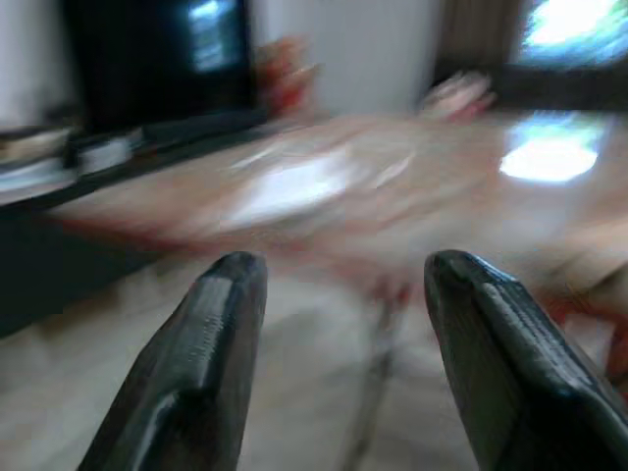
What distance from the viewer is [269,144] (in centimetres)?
80.8

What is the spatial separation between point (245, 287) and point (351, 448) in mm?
929

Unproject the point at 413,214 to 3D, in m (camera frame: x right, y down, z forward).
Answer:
(0.092, -0.022, 0.374)

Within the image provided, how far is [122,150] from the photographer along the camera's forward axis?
885 mm

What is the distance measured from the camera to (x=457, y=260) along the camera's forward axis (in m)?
0.09

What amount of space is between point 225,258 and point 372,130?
794 millimetres

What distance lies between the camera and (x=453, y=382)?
8.5cm

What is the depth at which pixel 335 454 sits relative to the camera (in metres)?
0.86

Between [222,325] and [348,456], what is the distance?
3.032 ft

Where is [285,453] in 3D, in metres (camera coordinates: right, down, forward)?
(-0.071, 0.478, 0.869)

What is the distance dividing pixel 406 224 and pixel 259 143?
544 mm

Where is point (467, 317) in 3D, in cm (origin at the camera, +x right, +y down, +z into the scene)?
(2.9, 1.5, 7.5)

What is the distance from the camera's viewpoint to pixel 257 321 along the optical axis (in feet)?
0.30

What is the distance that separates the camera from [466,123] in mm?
856

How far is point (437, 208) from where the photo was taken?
385 millimetres

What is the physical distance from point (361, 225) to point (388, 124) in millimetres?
569

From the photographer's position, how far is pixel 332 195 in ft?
1.40
